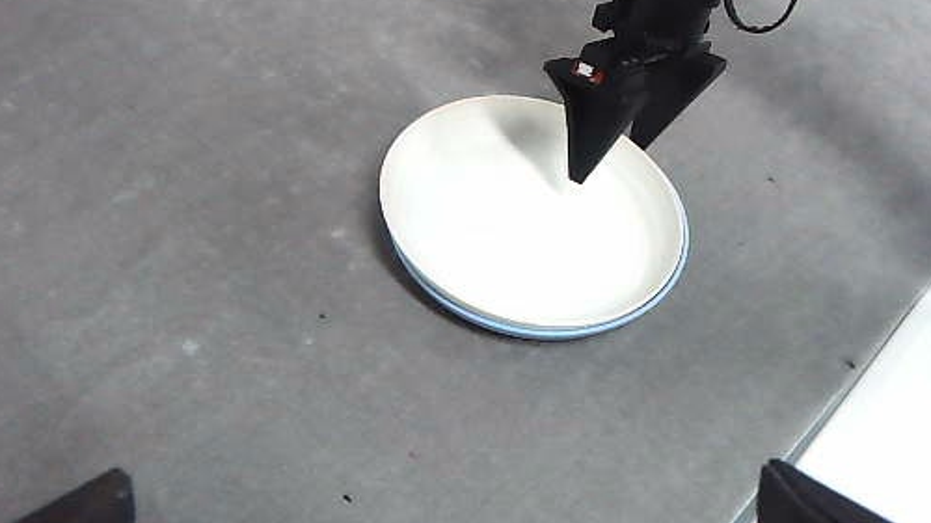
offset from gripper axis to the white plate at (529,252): 5cm to the right, then 10cm down
